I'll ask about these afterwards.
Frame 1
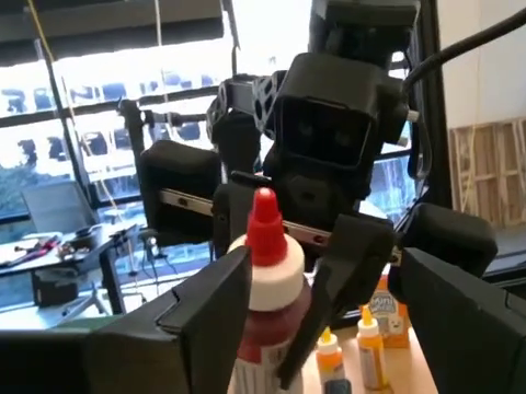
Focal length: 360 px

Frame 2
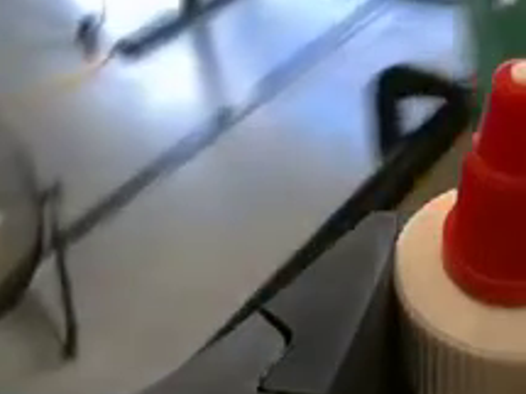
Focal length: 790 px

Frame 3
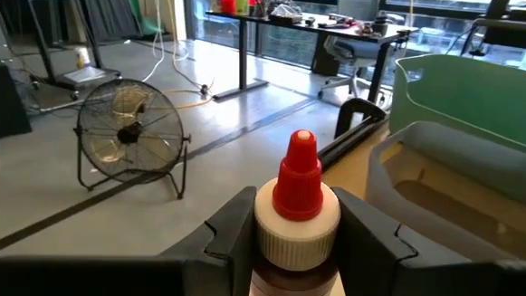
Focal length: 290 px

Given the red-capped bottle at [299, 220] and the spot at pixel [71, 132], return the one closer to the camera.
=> the red-capped bottle at [299, 220]
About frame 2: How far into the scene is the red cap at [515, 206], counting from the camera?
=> 0.3 feet
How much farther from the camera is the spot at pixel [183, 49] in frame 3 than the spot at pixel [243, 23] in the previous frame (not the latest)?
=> 5.0 feet
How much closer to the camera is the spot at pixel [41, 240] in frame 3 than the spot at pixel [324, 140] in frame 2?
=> 3.0 feet
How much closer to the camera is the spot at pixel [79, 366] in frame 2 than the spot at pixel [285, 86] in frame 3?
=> 5.4 feet
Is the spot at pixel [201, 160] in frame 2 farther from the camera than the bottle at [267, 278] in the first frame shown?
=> yes
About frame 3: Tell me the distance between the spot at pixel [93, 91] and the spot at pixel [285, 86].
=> 7.1 feet
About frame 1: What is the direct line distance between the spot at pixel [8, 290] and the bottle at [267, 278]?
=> 13.5 feet
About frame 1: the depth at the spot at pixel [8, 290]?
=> 11.2 feet
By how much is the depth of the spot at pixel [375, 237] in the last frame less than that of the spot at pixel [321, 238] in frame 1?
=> 0.4 feet
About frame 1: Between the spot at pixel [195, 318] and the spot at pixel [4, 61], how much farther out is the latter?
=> 10.1 feet
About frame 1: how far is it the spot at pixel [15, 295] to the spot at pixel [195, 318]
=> 13.5 feet
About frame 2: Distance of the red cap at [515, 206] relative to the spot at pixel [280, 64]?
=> 8.6 feet
